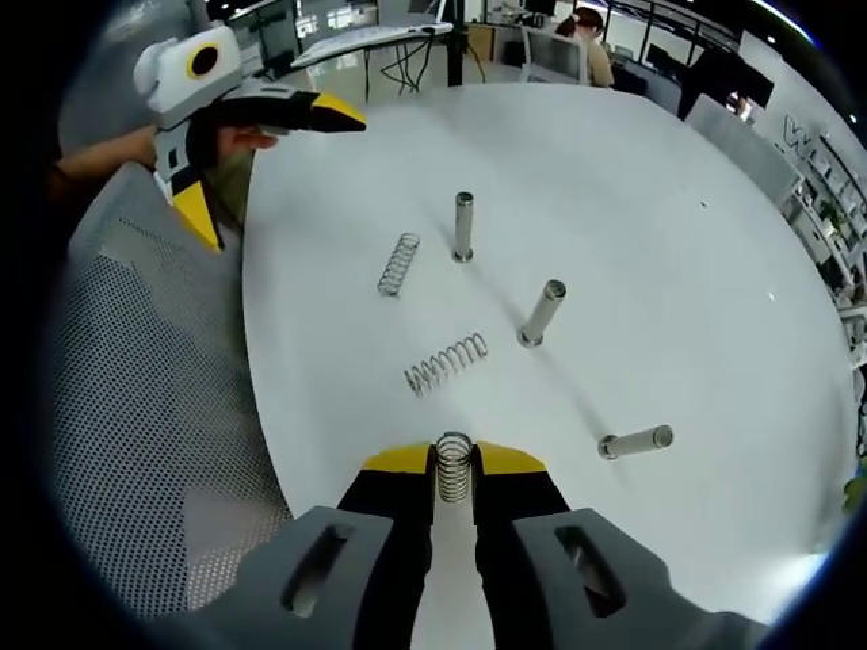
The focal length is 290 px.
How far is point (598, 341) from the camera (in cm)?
18.4
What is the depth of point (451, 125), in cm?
34.7
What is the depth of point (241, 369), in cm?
19.5
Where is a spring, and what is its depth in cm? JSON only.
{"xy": [426, 375], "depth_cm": 17.6}
